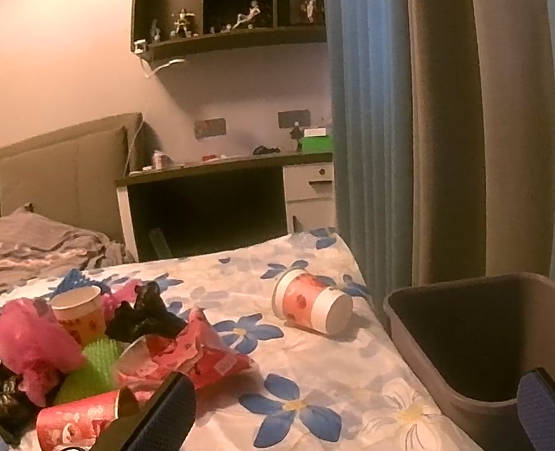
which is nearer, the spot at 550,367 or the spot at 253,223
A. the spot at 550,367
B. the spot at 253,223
A. the spot at 550,367
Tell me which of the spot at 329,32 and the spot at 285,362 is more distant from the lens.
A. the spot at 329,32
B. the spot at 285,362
A. the spot at 329,32
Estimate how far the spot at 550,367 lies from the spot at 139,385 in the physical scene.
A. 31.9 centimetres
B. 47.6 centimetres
B. 47.6 centimetres
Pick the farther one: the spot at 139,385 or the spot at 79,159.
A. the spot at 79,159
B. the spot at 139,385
A. the spot at 79,159
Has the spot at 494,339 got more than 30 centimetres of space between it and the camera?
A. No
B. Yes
B. Yes
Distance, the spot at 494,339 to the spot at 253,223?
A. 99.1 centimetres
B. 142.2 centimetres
B. 142.2 centimetres
